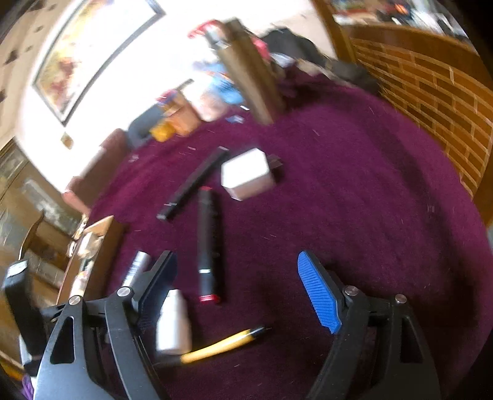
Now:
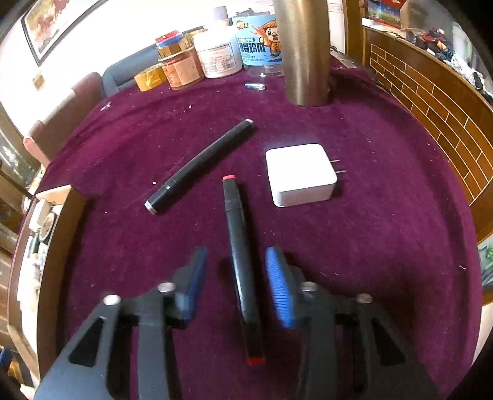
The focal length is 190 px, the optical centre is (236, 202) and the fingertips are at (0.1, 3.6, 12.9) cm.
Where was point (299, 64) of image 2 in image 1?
[251, 92]
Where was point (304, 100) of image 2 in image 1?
[267, 119]
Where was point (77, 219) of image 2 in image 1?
[116, 243]
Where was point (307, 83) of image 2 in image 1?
[263, 104]
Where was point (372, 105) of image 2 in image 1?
[324, 101]
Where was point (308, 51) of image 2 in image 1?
[252, 81]
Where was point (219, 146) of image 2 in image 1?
[203, 171]
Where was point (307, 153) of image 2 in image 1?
[249, 157]
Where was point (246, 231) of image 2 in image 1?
[213, 222]
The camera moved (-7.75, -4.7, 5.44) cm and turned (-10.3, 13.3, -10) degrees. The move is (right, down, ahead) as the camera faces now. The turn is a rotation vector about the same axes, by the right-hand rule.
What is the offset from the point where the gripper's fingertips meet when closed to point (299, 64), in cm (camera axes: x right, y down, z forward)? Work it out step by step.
Match in image 1: (251, 92)
Lens distortion: too large to triangulate
Depth by eye ≈ 17.7 cm
Right of the camera ≈ 7.7 cm
Down from the camera ≈ -16.8 cm
From the fingertips = (right, down, depth) - fingertips = (7.7, -16.8, 17.7) - (0.1, 3.6, 12.9) = (7.6, -20.4, 4.8) cm
Between the fingers? no
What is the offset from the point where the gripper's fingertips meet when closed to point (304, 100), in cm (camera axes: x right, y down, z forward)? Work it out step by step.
Match in image 1: (267, 119)
Lens distortion: too large to triangulate
Depth by eye ≈ 21.4 cm
Right of the camera ≈ 8.9 cm
Down from the camera ≈ -13.4 cm
From the fingertips = (right, down, depth) - fingertips = (8.9, -13.4, 21.4) - (0.1, 3.6, 12.9) = (8.8, -17.0, 8.5) cm
Between the fingers? no
